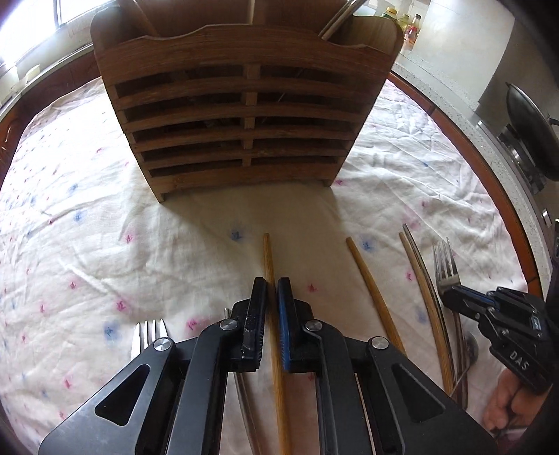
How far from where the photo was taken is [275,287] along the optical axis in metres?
0.13

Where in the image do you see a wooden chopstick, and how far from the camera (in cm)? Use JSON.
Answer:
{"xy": [268, 252], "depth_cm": 13.6}

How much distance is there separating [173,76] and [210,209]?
0.305 feet

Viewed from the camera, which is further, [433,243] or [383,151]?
[383,151]

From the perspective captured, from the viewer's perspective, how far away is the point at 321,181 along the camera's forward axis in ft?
0.57

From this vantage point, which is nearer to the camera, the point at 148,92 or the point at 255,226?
the point at 148,92

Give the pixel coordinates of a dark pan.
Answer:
(531, 129)

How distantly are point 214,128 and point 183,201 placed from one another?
0.06m

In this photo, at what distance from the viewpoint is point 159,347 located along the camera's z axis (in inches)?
2.47

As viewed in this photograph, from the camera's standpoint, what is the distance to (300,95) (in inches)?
3.87

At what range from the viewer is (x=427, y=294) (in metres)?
0.14

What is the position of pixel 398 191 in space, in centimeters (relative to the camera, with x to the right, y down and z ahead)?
(12.7, -3.7, 18.2)

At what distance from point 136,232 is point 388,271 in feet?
0.60

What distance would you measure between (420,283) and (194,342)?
166 millimetres

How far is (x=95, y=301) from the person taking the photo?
0.10m

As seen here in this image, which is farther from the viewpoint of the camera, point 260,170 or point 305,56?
point 260,170

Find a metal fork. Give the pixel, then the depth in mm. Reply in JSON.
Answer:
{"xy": [445, 259], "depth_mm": 152}

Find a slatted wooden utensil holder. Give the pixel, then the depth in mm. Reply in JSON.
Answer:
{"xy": [244, 116], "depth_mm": 101}

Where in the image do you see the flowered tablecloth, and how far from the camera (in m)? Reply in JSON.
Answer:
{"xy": [87, 209], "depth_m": 0.133}

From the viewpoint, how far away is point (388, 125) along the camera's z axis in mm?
243

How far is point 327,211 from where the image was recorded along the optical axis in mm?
159

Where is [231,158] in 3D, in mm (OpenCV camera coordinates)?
(-23, -44, 126)
